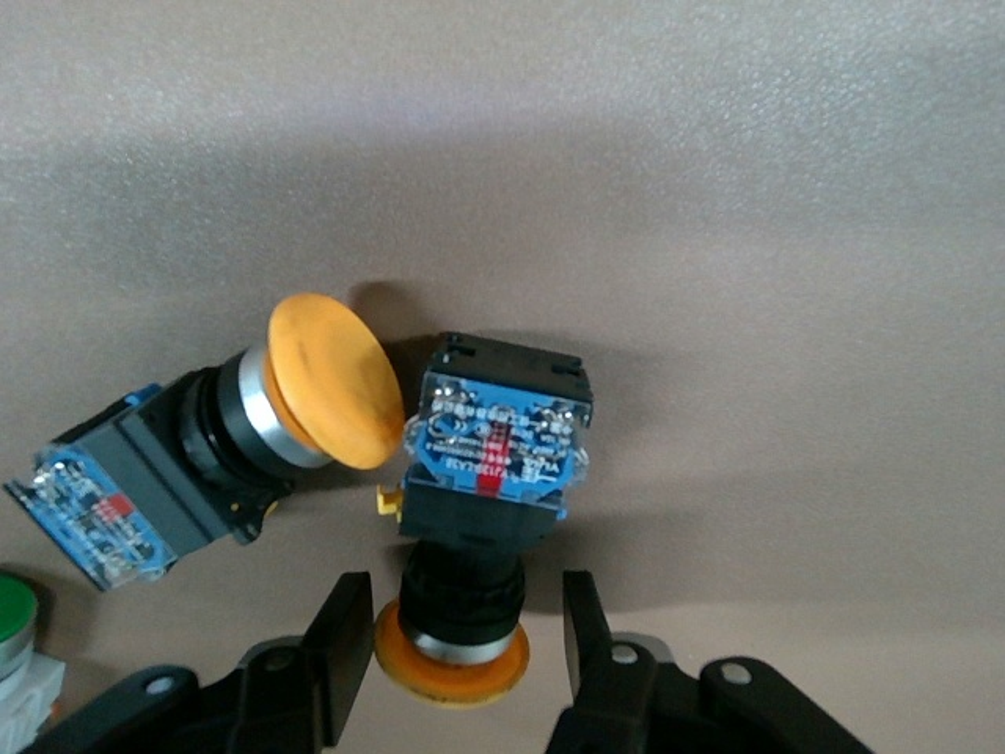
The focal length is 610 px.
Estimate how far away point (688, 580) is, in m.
0.162
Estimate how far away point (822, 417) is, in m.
0.144
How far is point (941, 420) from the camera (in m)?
0.143
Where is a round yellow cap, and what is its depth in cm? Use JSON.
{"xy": [330, 376], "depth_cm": 11.7}
